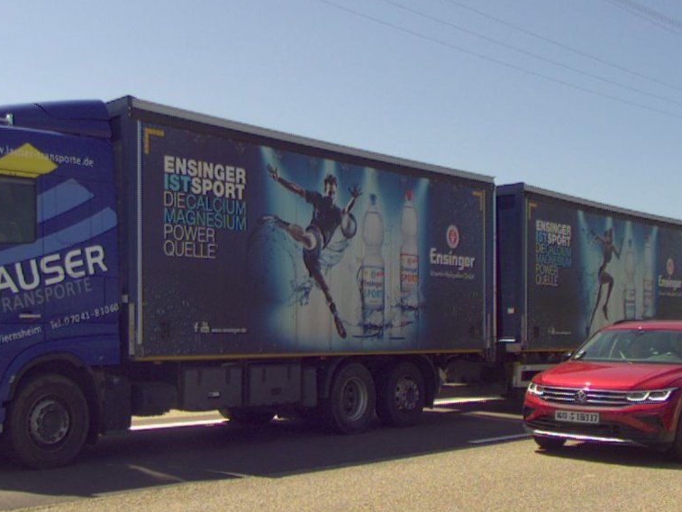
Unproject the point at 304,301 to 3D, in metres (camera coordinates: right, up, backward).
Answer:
(-0.49, -0.57, -11.91)

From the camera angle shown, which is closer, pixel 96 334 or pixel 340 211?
pixel 96 334

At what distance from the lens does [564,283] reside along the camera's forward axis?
57.2 feet

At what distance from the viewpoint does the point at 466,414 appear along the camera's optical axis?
15.8 m

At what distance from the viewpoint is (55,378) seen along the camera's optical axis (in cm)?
885

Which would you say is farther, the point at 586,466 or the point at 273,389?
the point at 273,389

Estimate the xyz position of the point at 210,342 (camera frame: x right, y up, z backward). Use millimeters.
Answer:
(-1566, -983, -10627)

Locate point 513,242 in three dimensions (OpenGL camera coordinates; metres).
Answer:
(2.95, 0.20, -16.52)

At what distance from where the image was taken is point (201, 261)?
10.5 metres

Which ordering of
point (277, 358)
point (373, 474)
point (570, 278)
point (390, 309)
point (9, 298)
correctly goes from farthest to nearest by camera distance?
point (570, 278) → point (390, 309) → point (277, 358) → point (373, 474) → point (9, 298)

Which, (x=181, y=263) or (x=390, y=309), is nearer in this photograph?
(x=181, y=263)

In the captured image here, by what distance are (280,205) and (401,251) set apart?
2.64 metres

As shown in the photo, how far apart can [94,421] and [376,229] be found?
17.3 feet

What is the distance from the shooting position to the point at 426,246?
14136 millimetres

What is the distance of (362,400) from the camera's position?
1293 centimetres

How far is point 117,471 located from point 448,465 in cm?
364

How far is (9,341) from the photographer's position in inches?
335

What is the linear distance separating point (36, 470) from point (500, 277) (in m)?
10.2

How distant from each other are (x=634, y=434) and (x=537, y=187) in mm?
6909

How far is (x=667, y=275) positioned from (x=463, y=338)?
25.9 ft

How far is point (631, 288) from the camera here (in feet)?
64.2

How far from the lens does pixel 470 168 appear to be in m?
15.1

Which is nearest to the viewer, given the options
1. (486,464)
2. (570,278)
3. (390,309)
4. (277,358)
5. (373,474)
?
(373,474)
